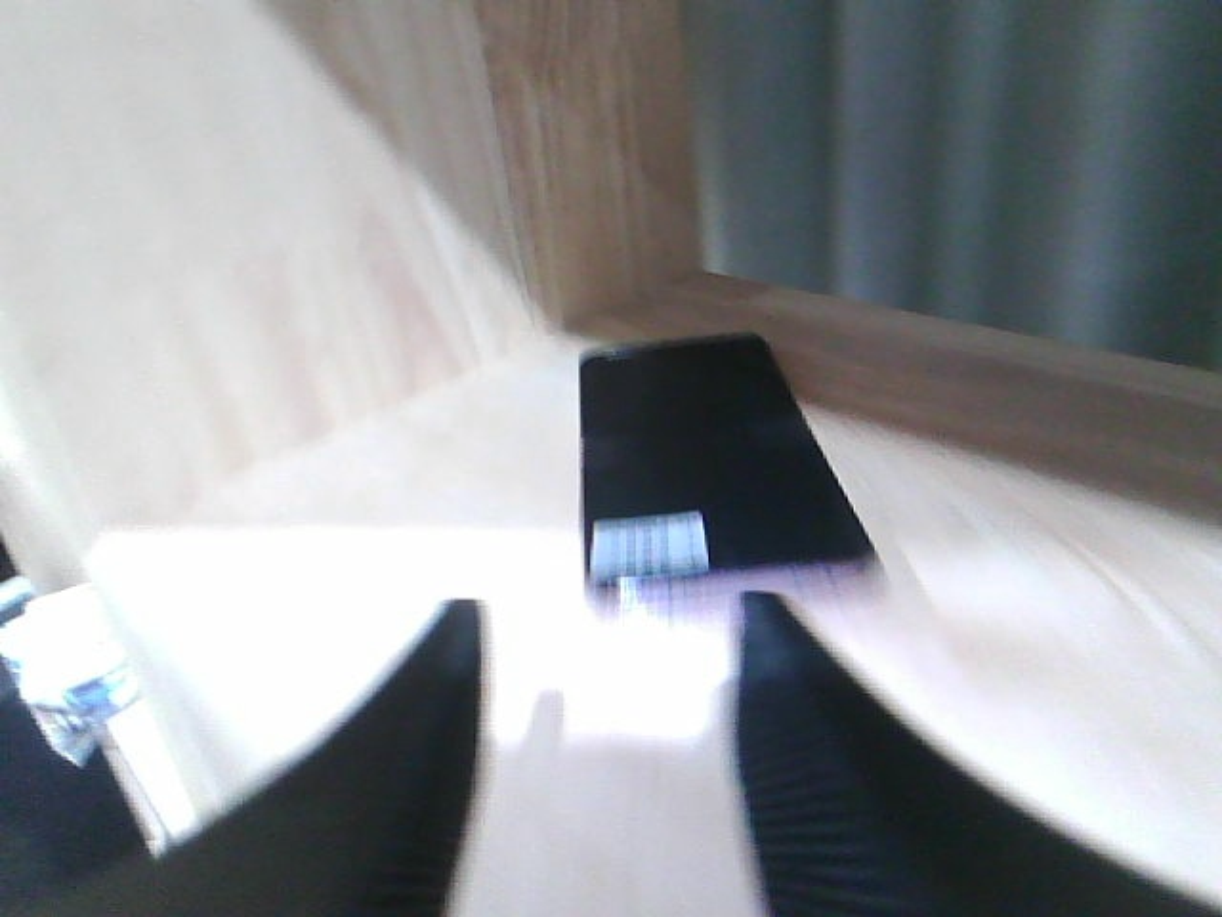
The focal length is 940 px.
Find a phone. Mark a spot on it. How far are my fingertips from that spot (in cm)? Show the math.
Where the fingertips would meet: at (609, 661), depth ~ 12.0 cm
Phone: at (707, 472), depth ~ 29.7 cm
Ahead = object depth - fingertip depth = 29.7 - 12.0 = 17.7 cm
Right of the fingertips ~ 3.1 cm
Down from the fingertips ~ -1.5 cm
Straight-line distance = sqrt(ahead**2 + right**2 + down**2) = sqrt(17.7**2 + 3.1**2 + (-1.5)**2) = 18.0 cm
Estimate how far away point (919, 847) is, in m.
0.067
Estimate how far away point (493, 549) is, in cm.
28.9
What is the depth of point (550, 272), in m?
0.413
